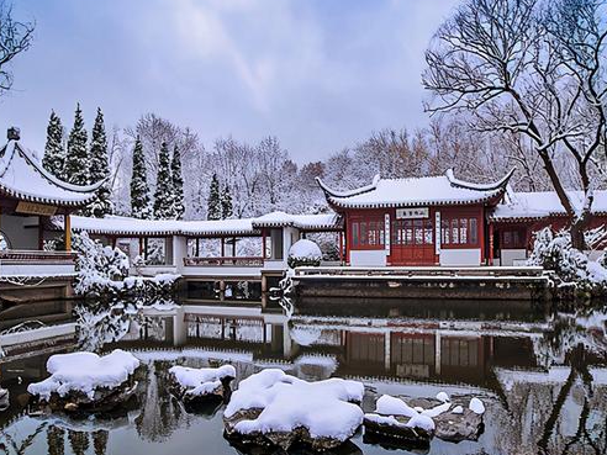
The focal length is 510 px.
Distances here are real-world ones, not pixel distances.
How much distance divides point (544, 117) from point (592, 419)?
653 inches

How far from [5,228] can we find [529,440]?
18618 mm

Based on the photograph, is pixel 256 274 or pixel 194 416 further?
pixel 256 274

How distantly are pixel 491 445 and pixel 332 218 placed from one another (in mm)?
18245

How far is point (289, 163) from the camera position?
4405cm

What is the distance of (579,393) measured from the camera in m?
5.61

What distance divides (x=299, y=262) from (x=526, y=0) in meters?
11.9

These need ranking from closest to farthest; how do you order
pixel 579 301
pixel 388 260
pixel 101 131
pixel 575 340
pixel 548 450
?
pixel 548 450 → pixel 575 340 → pixel 579 301 → pixel 388 260 → pixel 101 131

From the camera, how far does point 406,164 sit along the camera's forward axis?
36283mm

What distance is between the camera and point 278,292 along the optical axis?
20.7 metres

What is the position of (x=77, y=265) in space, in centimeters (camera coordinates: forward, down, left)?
(1779, 135, 797)

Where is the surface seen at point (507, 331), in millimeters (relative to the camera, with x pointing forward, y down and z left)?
(10156, 2074, -4081)

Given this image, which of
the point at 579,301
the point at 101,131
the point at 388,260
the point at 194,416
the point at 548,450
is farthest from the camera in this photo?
the point at 101,131

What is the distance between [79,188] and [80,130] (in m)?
10.1

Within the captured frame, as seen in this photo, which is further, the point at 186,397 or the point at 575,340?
the point at 575,340

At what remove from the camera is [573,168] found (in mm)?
31347

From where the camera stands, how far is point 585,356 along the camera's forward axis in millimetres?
7590

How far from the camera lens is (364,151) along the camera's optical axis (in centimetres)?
3971

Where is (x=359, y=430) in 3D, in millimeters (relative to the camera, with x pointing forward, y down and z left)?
(4649, 1867, -513)

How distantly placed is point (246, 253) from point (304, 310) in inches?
723

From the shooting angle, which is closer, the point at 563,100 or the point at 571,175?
the point at 563,100

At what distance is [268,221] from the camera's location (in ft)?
68.7

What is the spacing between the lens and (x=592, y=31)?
15.5m
